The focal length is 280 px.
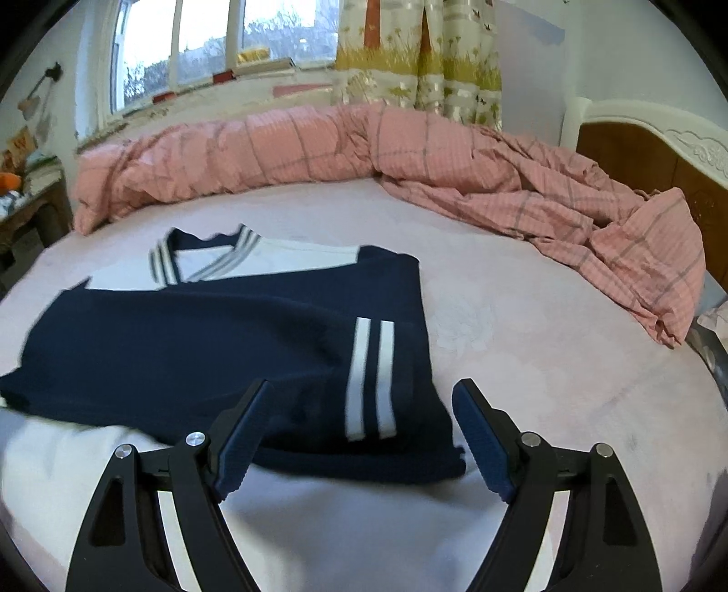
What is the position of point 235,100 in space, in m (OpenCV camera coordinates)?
(-0.438, -0.705, 0.687)

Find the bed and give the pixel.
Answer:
(523, 328)

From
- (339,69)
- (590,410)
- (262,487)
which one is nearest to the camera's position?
(262,487)

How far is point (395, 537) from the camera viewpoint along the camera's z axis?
4.70 inches

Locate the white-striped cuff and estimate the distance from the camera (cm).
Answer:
(370, 379), 18.5 cm

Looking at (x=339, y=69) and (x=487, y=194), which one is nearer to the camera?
(x=487, y=194)

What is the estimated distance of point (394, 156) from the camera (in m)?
0.534

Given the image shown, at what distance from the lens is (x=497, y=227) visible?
0.418 meters

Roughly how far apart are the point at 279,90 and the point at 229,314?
0.875 meters

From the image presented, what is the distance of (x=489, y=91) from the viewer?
2.247ft

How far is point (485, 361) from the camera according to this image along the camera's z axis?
0.225 m

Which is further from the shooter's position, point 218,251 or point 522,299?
point 218,251

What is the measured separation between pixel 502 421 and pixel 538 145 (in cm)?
68.4

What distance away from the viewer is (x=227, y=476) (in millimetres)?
62

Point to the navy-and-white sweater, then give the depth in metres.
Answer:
[228, 346], 0.216 metres

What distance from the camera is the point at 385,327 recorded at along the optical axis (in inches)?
8.71

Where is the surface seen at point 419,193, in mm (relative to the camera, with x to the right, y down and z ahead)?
(110, -225, 513)

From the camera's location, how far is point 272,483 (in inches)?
5.53

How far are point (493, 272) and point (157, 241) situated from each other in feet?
1.832

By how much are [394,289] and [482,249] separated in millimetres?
185
